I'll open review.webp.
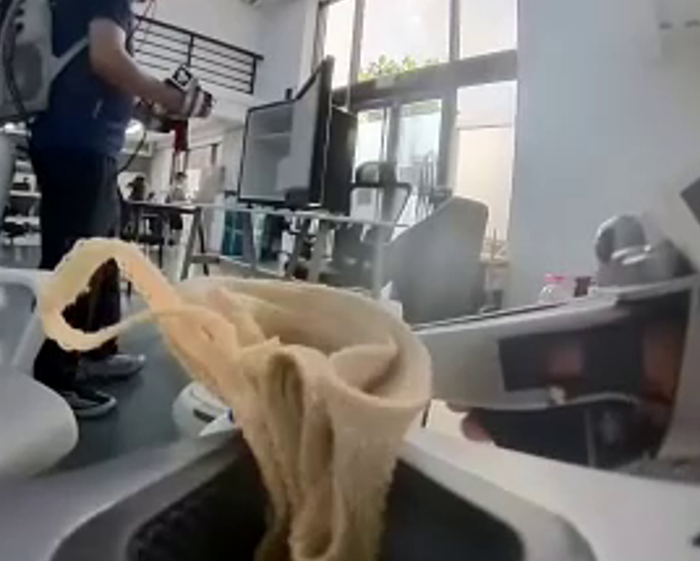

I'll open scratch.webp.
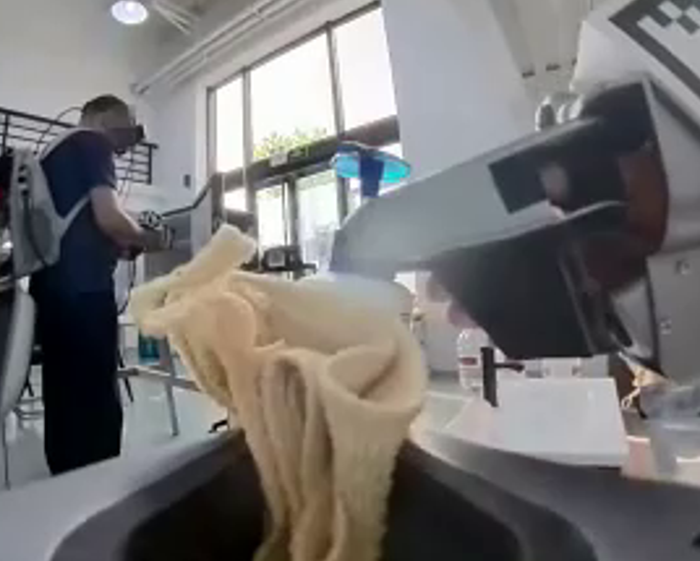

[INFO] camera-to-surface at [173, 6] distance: 4.55 m
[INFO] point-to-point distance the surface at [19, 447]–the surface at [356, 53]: 5.14 m
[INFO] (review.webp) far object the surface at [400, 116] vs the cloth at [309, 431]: The surface at [400, 116]
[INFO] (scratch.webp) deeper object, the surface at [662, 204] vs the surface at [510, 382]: The surface at [510, 382]
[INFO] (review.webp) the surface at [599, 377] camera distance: 0.14 m
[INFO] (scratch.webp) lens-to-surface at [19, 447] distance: 1.71 m
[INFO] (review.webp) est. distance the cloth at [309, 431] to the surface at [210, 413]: 0.54 m
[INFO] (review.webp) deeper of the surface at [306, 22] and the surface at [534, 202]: The surface at [306, 22]
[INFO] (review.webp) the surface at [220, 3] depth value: 5.27 m
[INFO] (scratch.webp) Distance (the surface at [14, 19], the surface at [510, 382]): 7.09 m
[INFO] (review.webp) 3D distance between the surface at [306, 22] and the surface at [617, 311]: 6.59 m
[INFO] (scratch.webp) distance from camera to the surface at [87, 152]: 1.08 m
